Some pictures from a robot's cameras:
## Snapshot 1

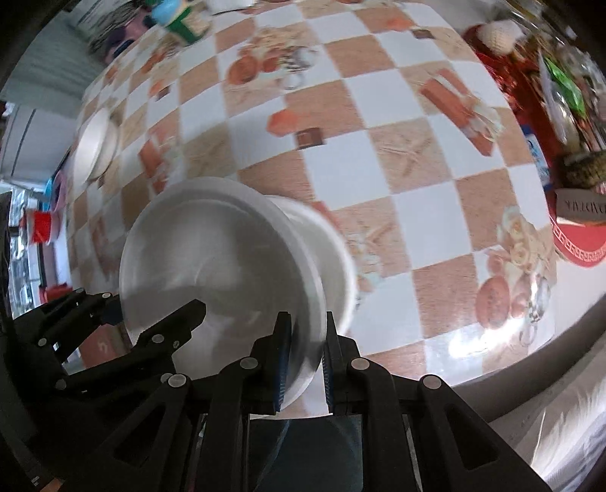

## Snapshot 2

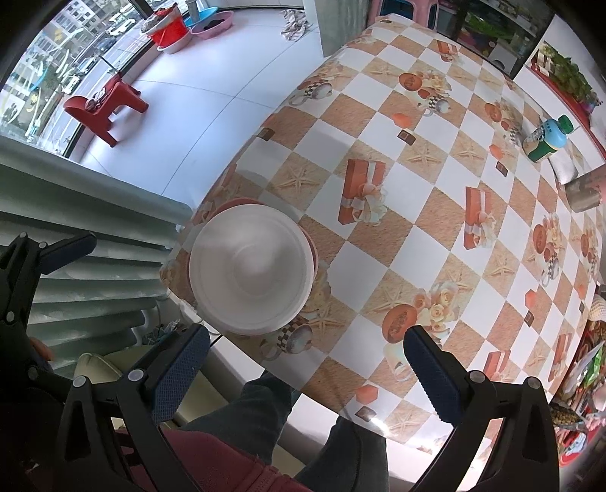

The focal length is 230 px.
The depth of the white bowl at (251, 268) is 27.0 cm.
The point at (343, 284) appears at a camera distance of 28.1 cm.
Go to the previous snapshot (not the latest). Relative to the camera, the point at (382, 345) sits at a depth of 18.4 cm.
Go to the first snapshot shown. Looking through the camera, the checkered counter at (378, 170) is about 17.8 cm away.
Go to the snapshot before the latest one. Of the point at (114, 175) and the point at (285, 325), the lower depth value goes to the point at (285, 325).
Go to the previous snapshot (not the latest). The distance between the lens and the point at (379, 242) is 18.2 cm.
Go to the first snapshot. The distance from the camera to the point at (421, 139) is 16.7 cm.
